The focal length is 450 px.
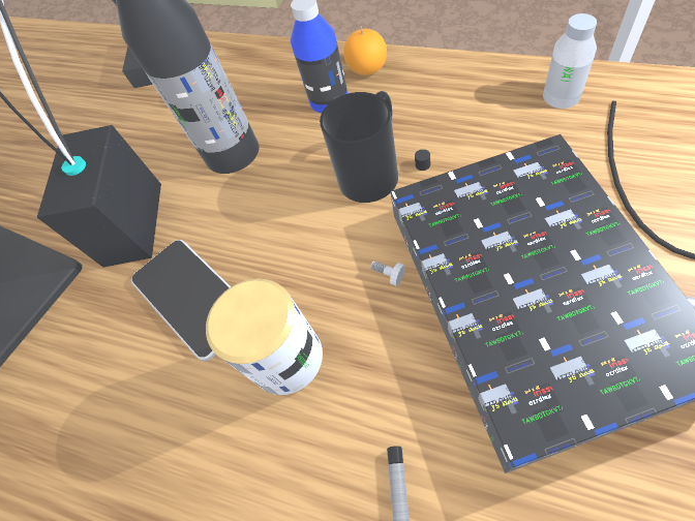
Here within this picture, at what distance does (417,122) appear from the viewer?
1.962ft

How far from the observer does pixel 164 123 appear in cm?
68.3

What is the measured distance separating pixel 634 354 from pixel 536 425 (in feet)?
0.339

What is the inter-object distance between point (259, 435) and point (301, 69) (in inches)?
17.25

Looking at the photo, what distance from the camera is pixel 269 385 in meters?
0.411

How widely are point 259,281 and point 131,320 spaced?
0.718 feet

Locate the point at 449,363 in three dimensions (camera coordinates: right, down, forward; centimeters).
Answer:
(9.9, 9.9, 43.2)

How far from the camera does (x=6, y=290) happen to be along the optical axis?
0.560 meters

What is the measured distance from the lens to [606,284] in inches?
15.43

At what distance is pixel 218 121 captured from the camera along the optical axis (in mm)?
541

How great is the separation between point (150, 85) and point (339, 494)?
2.168 feet

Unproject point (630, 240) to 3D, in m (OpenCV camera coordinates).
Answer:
(0.266, -0.019, 0.409)

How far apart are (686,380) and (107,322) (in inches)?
22.36

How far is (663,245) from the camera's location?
44.7 centimetres

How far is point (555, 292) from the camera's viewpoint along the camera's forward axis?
0.397 meters

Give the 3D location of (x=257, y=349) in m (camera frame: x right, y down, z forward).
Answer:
(-0.069, 0.069, 0.356)

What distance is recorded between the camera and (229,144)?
22.49 inches

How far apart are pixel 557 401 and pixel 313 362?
215 mm
